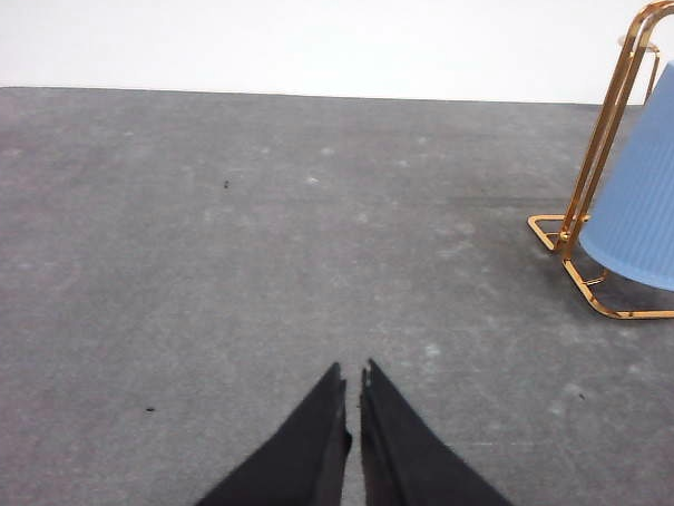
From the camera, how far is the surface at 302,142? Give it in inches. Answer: 22.2 in
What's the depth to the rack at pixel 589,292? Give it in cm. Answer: 34.1 cm
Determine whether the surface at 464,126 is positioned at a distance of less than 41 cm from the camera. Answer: no
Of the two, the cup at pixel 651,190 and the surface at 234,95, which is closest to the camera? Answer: the cup at pixel 651,190
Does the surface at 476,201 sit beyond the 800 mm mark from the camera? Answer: no
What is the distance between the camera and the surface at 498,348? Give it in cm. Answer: 29.6 cm
